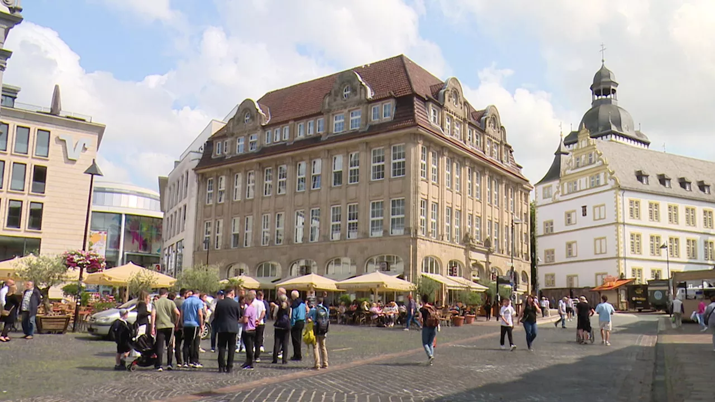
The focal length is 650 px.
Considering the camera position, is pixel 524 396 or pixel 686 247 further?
pixel 686 247

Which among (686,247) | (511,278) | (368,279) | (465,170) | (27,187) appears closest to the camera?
(368,279)

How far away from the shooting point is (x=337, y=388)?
10727mm

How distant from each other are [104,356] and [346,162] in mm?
28617

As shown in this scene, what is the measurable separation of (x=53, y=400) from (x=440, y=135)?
111 ft

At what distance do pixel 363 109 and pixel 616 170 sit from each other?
125 ft

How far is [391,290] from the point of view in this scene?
112ft

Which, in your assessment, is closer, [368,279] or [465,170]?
[368,279]

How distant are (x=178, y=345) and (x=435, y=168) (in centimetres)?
2963

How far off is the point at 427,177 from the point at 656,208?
39.5 meters

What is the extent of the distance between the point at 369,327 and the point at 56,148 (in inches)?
1519

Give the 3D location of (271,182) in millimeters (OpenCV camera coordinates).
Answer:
(-6248, -1314, 47219)

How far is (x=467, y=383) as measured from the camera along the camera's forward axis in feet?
37.9

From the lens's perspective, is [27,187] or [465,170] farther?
[27,187]

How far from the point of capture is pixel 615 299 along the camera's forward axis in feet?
211

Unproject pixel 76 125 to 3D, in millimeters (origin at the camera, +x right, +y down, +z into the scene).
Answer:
(-24809, -6627, 57531)

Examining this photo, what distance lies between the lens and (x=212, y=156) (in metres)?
52.6

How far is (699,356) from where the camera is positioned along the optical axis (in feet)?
56.1

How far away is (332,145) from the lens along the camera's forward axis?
43.1 m

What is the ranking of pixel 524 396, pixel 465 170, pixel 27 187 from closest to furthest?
1. pixel 524 396
2. pixel 465 170
3. pixel 27 187

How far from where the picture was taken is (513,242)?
46875mm

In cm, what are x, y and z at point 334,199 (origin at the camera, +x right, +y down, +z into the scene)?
(-153, -9, 4306)

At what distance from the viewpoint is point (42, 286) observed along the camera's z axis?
107 feet
